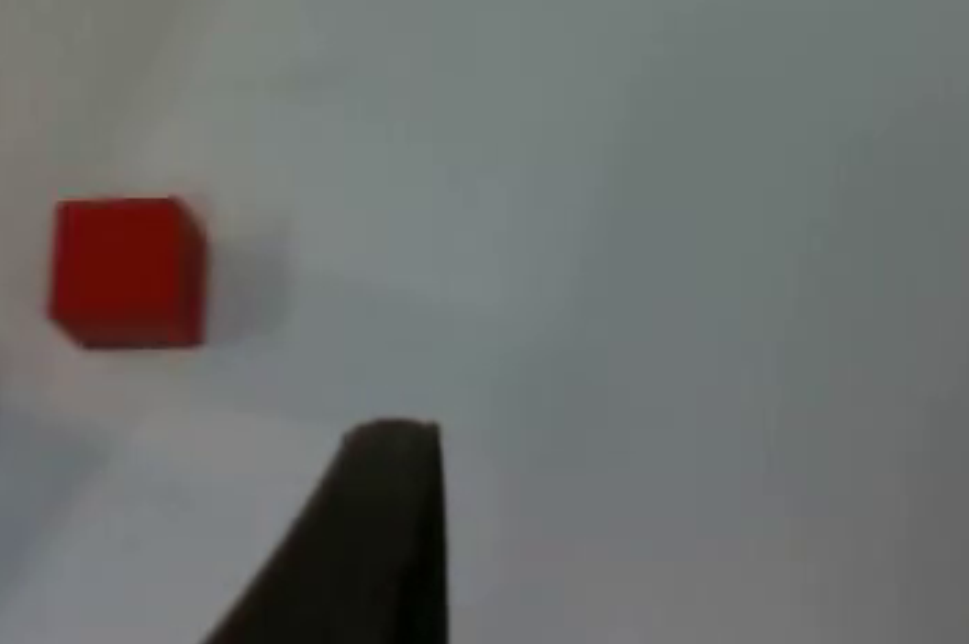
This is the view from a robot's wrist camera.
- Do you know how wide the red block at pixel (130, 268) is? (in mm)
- 37mm
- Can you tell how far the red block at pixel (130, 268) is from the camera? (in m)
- 0.382m
